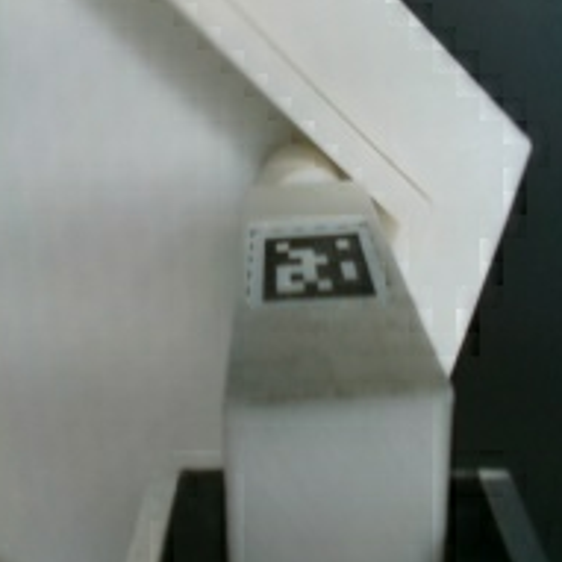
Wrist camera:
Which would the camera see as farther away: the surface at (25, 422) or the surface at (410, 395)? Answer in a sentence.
Depth comparison of the surface at (25, 422) and the surface at (410, 395): the farther is the surface at (25, 422).
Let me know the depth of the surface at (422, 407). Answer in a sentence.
The z-distance from the camera to the surface at (422, 407) is 6.2 cm.
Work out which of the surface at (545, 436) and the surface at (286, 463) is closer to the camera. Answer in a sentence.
Comparing the surface at (545, 436) and the surface at (286, 463), the smaller distance from the camera belongs to the surface at (286, 463).
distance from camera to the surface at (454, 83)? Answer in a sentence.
Measured from the camera, the surface at (454, 83) is 11.7 cm away.
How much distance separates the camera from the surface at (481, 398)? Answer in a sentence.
The camera is separated from the surface at (481, 398) by 16.7 cm.
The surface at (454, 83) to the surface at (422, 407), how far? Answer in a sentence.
Measured in 3D, the distance from the surface at (454, 83) to the surface at (422, 407) is 7.2 cm.
